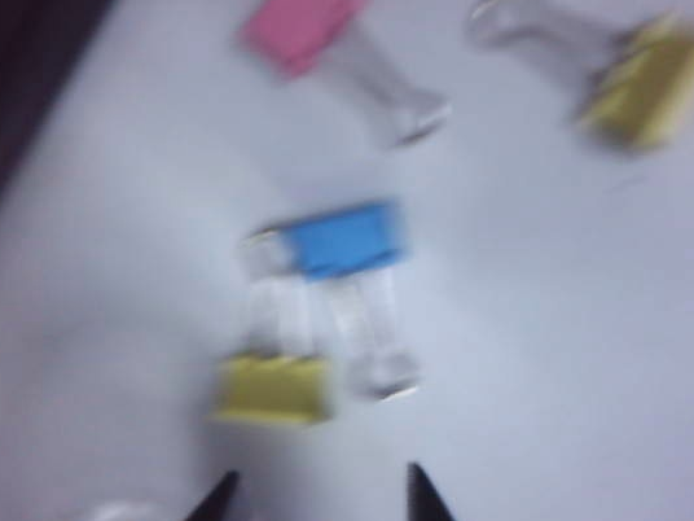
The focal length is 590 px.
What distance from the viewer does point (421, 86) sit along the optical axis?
0.453ft

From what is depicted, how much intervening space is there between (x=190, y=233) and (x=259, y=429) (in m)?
0.055

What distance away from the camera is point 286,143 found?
0.149 meters

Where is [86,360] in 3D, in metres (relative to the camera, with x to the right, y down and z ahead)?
(-0.073, 0.028, 0.171)

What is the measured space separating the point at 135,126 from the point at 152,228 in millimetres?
27

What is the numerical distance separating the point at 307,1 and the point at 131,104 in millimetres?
57

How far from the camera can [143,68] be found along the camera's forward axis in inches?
6.22

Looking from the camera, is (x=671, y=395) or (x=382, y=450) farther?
(x=382, y=450)

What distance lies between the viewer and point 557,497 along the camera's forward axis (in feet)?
0.448

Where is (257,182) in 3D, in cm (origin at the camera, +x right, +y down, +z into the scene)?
(-2.3, -2.0, 15.2)

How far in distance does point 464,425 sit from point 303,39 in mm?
100

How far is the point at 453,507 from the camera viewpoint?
0.144 metres

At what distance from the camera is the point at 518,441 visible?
0.453 ft

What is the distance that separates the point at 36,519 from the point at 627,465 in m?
0.165

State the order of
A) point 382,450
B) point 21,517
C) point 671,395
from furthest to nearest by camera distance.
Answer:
point 21,517
point 382,450
point 671,395

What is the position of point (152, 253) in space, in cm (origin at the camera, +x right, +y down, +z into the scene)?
(-5.2, -0.2, 16.2)

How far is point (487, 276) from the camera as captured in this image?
13.7 cm

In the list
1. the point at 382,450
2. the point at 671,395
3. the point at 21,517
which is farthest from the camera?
the point at 21,517

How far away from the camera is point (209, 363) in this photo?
0.160 m

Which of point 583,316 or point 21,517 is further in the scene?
point 21,517

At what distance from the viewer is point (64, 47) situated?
15.3cm

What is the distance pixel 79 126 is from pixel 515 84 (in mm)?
116
